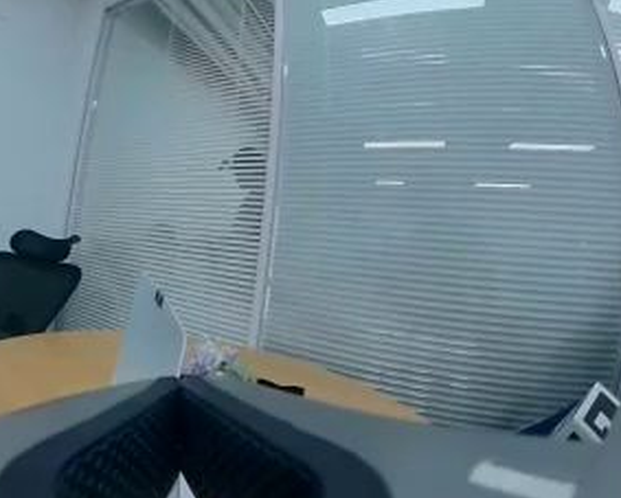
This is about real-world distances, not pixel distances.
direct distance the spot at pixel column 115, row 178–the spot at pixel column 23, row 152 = 558 millimeters
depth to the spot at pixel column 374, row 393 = 846 millimeters
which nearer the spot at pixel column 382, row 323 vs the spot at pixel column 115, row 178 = the spot at pixel column 382, row 323
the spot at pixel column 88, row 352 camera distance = 671 millimeters
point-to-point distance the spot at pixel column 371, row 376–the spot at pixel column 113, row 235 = 1154 millimeters
